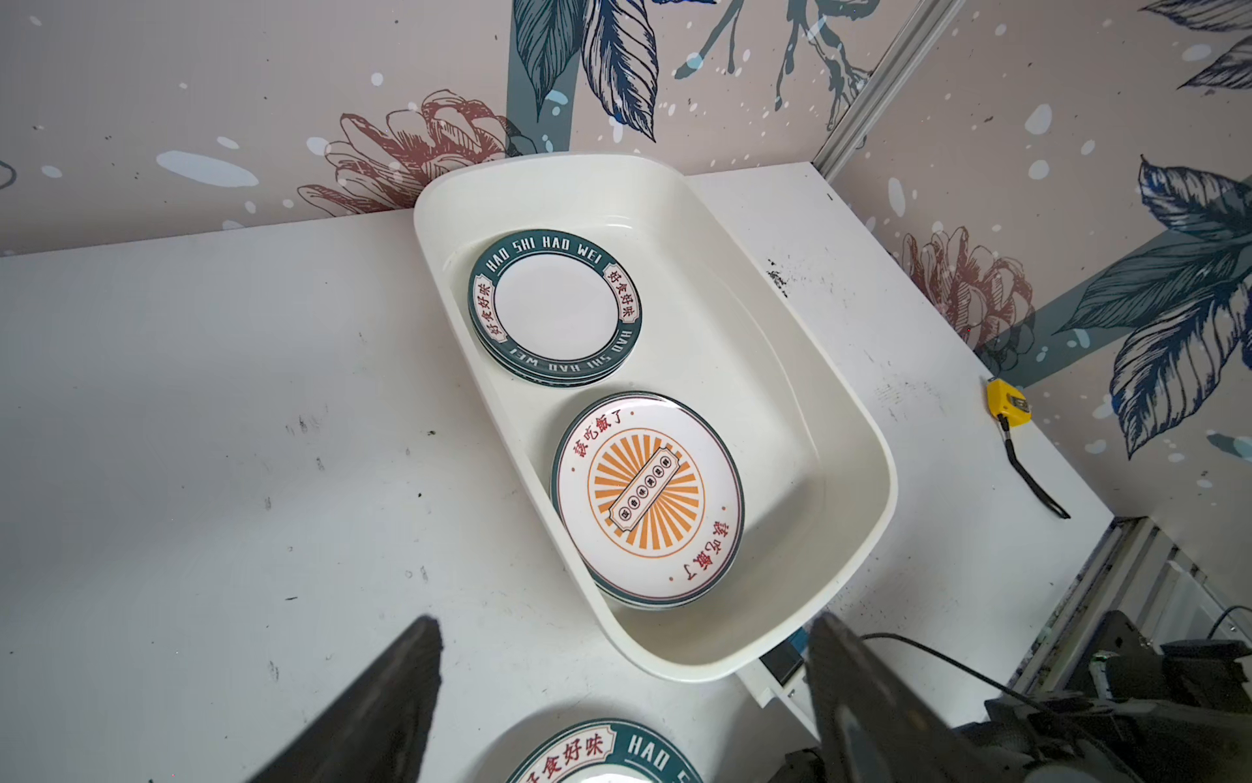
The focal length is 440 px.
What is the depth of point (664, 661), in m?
0.272
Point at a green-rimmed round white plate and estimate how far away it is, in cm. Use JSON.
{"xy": [554, 295], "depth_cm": 47.5}
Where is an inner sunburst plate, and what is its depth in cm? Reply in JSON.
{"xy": [645, 477], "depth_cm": 41.2}
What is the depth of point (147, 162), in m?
0.367
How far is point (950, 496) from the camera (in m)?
0.538
